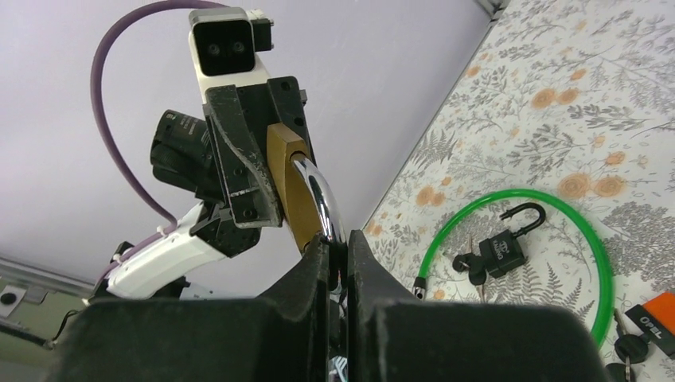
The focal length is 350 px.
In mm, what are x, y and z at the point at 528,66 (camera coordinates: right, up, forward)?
(341, 234, 621)

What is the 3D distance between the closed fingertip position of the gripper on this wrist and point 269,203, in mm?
58

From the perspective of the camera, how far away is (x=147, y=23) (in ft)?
2.059

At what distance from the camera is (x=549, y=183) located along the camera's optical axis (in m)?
0.483

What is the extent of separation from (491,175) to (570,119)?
0.137m

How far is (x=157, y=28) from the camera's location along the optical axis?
25.00 inches

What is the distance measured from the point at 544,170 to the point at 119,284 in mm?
600

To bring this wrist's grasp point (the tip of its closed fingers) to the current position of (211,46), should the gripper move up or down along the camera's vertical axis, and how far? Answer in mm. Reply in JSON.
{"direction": "up", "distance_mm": 125}

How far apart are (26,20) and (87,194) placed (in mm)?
313

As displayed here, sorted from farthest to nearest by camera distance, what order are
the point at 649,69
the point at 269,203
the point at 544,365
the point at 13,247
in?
1. the point at 13,247
2. the point at 649,69
3. the point at 269,203
4. the point at 544,365

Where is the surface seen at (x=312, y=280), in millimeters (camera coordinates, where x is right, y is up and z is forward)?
(-7, -22, 89)

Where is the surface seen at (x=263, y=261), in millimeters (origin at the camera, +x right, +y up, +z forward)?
(-193, -167, 863)

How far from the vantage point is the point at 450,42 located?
2.751 ft

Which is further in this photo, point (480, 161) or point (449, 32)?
point (449, 32)

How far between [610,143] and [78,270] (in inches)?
38.38

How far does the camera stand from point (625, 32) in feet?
1.614

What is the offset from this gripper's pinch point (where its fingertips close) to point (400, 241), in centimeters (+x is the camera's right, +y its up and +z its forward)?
(12.1, -7.5, 54.3)

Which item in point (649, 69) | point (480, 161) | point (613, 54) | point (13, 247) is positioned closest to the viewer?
point (649, 69)

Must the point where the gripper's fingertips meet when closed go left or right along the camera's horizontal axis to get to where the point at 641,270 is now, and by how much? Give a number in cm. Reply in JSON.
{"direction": "right", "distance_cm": 31.5}

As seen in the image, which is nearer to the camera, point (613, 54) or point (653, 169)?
point (653, 169)

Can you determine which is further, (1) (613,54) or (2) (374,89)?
(2) (374,89)

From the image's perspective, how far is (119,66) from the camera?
0.634 metres

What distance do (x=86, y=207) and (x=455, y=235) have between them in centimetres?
71.8

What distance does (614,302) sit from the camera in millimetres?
360

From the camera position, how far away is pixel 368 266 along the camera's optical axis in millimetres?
100

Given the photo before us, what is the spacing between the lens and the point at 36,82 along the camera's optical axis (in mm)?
602

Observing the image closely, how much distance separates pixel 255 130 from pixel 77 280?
723mm
